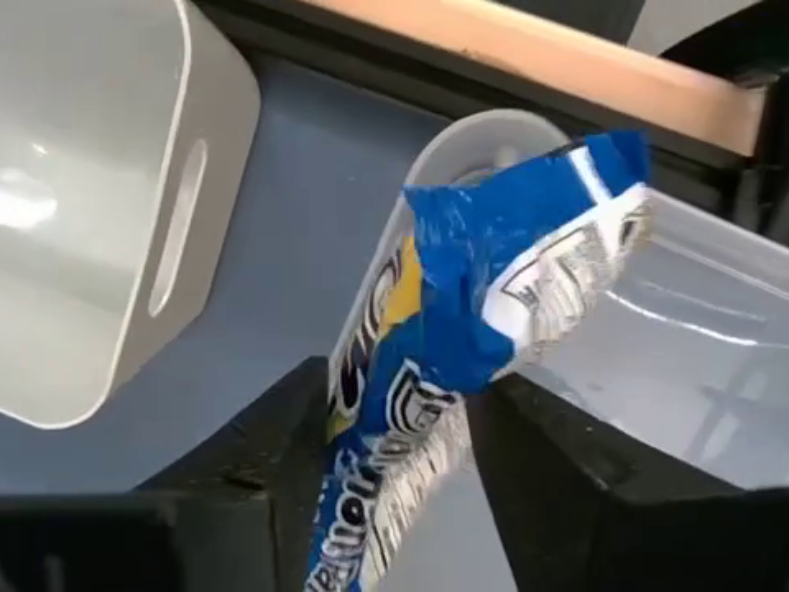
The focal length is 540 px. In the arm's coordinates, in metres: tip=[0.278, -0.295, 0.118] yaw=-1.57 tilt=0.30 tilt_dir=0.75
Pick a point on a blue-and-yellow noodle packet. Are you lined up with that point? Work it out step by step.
Blue-and-yellow noodle packet: at (469, 314)
Going straight down, the gripper lands at: (413, 385)
Error right in the image: about 0.011 m
Error up in the image: about 0.020 m
Image right, in the arm's axes = (cos(yaw), sin(yaw)) = (cos(-1.57), sin(-1.57)) = (0.001, -1.000)
Image up, in the arm's axes = (-sin(yaw), cos(yaw)) = (1.000, 0.001)
Move = error right * image right + error up * image up = 0.011 * (0.001, -1.000) + 0.020 * (1.000, 0.001) = (0.020, -0.011) m
New position = tip + move = (0.278, -0.295) + (0.020, -0.011) = (0.298, -0.306) m
Length of the move = sqrt(0.020^2 + (-0.011)^2) = 0.023 m
Lined up (within 0.02 m)? 0.023 >= 0.02, so no
